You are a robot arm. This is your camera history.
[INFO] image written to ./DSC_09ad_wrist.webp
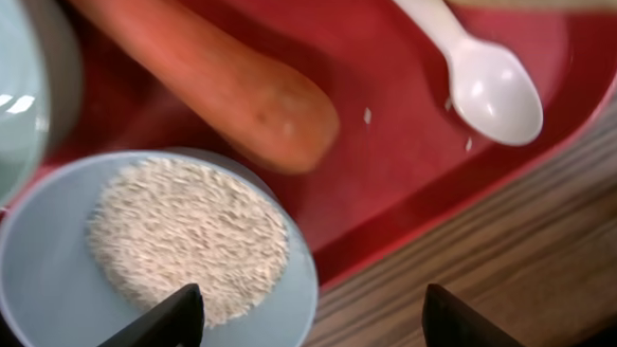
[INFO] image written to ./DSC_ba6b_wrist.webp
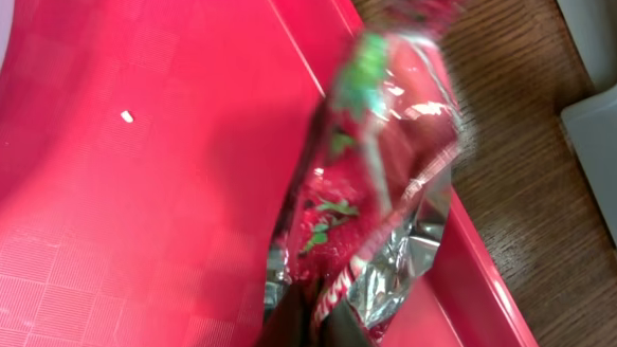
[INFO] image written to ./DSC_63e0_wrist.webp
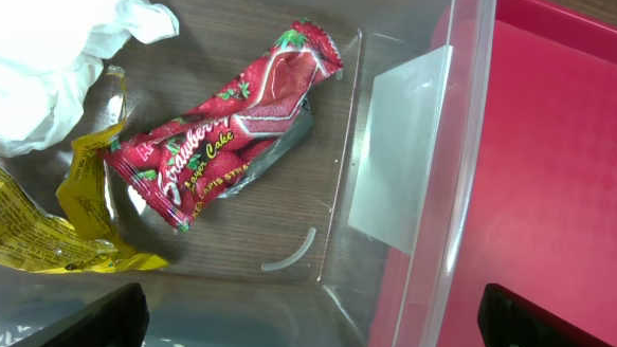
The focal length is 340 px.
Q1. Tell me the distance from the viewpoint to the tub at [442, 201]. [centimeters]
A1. 11.8

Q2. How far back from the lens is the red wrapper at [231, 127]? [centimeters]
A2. 16.2

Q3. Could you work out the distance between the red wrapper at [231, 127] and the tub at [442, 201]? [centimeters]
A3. 9.9

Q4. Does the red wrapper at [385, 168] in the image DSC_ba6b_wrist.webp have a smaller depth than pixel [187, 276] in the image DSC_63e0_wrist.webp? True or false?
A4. true

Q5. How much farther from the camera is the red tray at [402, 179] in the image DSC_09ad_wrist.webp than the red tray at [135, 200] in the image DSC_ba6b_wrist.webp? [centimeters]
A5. 7.8

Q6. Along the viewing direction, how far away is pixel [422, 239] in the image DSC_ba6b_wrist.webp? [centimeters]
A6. 8.4

